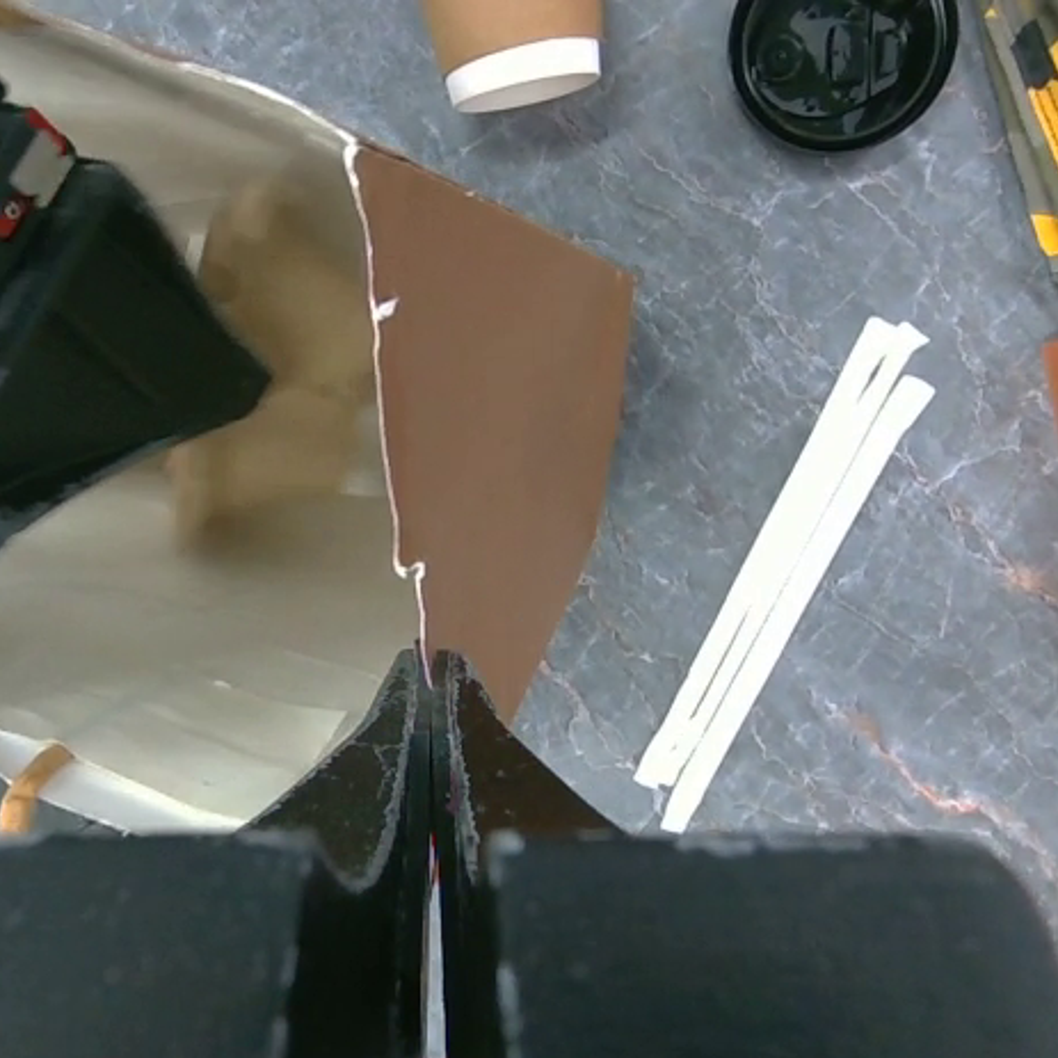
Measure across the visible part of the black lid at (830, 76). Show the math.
True size ≈ 8.4 cm
Edge pixels: (734, 76), (947, 76)
Size in pixels = 947 - 734 = 213 px
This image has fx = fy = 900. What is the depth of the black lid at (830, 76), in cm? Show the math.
Depth = focal length * true size / size in pixels = 900 * 8.4 / 213 = 35.5 cm
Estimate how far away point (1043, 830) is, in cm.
43.0
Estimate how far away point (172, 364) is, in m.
0.184
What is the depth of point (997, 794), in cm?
42.9
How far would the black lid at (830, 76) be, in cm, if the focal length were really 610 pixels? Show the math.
Depth = focal length * true size / size in pixels = 610 * 8.4 / 213 = 24.1 cm
